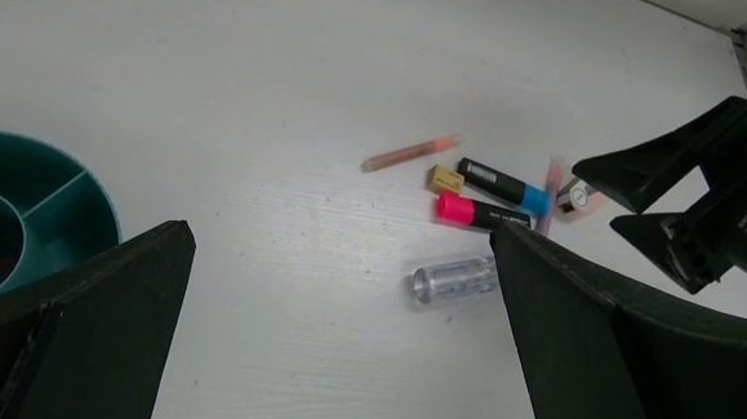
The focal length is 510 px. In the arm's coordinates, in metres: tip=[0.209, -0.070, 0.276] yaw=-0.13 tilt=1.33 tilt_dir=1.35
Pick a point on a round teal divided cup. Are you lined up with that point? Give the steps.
Round teal divided cup: pixel (4, 182)
Where the gripper would land, going straight down: (228, 337)
Gap right in the image ≈ -0.156 m
Gap up in the image ≈ 0.081 m
Image right, in the arm's axes = (cos(yaw), sin(yaw)) = (cos(-0.13), sin(-0.13)) = (0.992, -0.130)
Image up, in the arm's axes = (-sin(yaw), cos(yaw)) = (0.130, 0.992)
Move = gap right × image right + gap up × image up = -0.156 × (0.992, -0.130) + 0.081 × (0.130, 0.992) = (-0.144, 0.101) m
Goal = tip + move = (0.209, -0.070) + (-0.144, 0.101) = (0.065, 0.031) m
Distance to move = √((-0.144)² + 0.101²) = 0.176 m
Lined up (within 0.02 m)? 0.176 ≥ 0.02, so no
